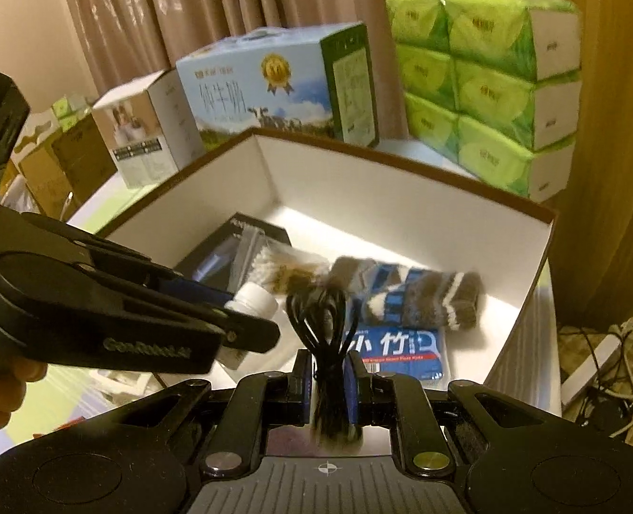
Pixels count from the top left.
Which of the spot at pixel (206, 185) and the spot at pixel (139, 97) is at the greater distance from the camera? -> spot at pixel (139, 97)
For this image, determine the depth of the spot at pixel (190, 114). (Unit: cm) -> 59.9
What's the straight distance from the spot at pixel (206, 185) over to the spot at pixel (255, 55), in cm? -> 18.6
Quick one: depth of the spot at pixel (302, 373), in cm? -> 10.3
